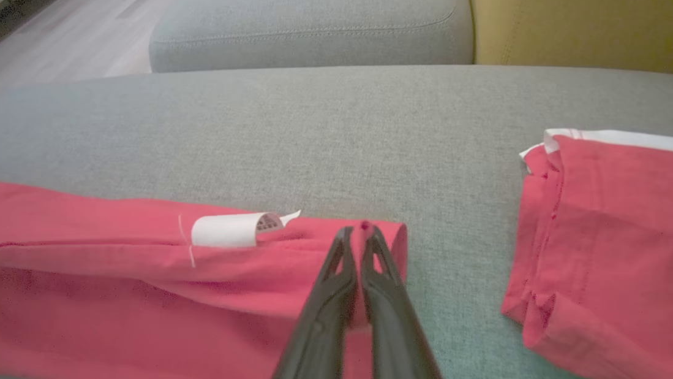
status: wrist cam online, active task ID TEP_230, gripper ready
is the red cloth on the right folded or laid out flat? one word Folded
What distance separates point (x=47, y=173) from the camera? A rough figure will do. 11 inches.
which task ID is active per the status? The active task ID is TEP_230.
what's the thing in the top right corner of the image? It's a yellow cushion or padded seat section.
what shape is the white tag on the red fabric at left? It's roughly rectangular, with its right end curled over.
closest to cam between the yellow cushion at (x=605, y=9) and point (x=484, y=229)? Point (x=484, y=229).
